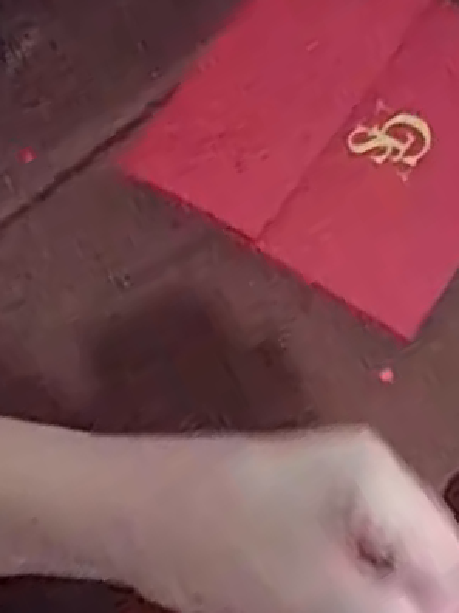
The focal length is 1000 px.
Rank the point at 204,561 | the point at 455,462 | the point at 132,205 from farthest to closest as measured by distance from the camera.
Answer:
the point at 132,205, the point at 455,462, the point at 204,561

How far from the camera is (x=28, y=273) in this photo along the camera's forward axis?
0.408 metres

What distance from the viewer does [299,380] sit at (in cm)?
38.5

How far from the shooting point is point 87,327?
40.4 cm

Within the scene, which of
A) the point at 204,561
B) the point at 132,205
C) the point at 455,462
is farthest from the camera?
the point at 132,205

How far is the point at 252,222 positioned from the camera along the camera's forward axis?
39.9cm

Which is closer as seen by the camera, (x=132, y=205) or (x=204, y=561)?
(x=204, y=561)

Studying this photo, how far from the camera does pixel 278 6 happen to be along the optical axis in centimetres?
42.9

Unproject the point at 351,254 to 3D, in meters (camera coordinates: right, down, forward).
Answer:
(0.048, -0.020, 0.394)

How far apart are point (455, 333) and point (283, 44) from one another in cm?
14.3

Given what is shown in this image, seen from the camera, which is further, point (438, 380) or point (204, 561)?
point (438, 380)

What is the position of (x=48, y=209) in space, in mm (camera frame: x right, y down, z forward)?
(-74, -39, 416)

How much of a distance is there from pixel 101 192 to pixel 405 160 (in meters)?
0.125

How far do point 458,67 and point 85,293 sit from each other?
0.180 metres

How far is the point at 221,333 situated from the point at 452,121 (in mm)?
129

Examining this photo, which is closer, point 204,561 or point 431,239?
point 204,561

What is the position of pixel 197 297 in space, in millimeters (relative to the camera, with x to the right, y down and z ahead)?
(-13, -3, 400)

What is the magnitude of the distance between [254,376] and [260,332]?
0.018 meters

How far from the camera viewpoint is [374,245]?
15.54 inches

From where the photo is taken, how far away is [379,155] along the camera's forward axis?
0.405 meters

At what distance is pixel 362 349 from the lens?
15.06 inches

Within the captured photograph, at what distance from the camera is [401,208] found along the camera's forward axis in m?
0.399

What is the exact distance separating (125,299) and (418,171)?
0.129 meters
